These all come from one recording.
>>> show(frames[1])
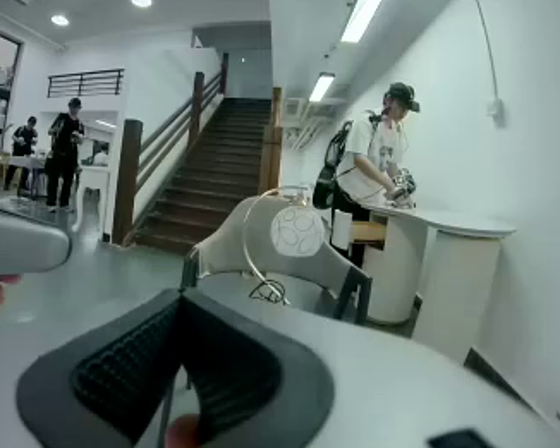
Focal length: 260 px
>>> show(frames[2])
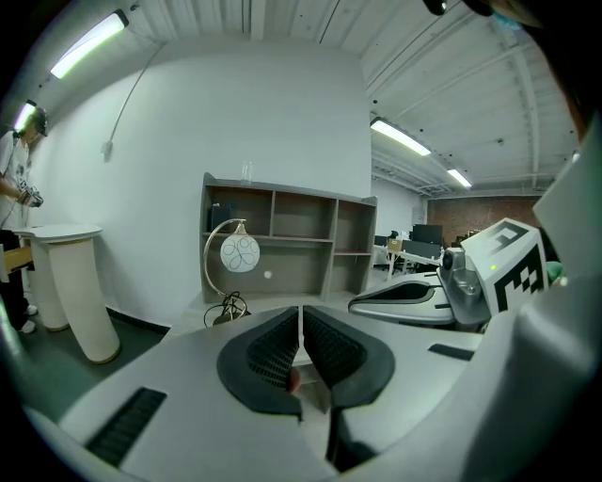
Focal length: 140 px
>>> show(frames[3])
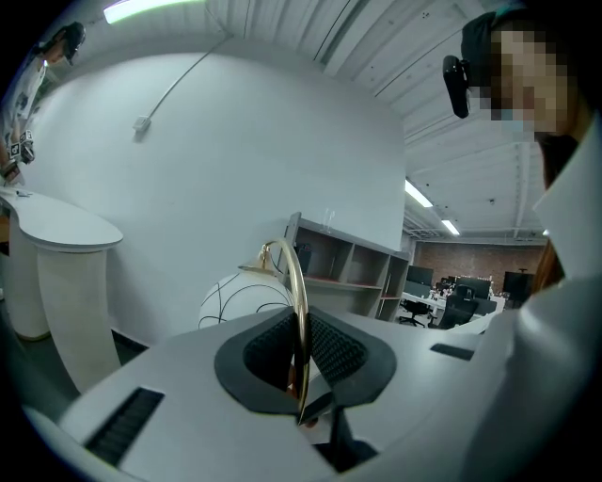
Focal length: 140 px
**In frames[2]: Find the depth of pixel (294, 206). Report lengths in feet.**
2.5 feet

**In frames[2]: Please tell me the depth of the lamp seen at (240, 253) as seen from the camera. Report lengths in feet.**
1.3 feet

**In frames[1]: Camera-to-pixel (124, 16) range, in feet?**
14.4 feet

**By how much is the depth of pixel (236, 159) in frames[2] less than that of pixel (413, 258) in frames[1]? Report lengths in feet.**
3.4 feet

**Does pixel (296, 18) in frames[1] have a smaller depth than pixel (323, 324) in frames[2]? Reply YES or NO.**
NO

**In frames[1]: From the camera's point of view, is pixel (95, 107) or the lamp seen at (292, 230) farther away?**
pixel (95, 107)

